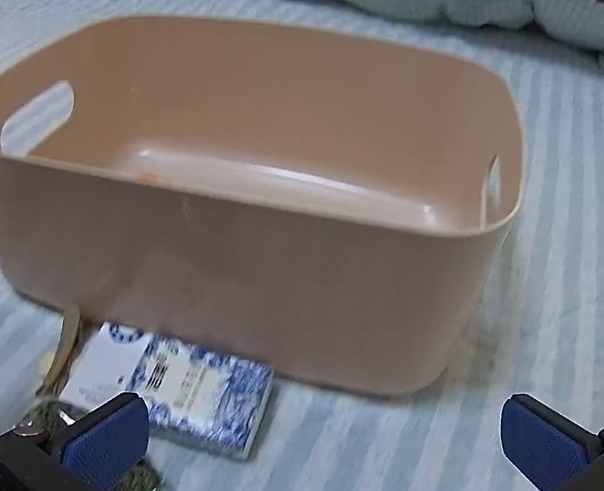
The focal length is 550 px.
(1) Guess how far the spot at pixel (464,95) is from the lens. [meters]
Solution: about 0.344 meters
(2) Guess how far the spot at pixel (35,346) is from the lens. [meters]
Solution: about 0.287 meters
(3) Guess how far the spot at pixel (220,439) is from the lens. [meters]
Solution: about 0.232 meters
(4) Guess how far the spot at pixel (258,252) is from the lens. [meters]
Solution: about 0.216 meters
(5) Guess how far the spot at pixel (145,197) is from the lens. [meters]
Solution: about 0.211 meters
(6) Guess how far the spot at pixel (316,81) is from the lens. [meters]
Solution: about 0.378 meters
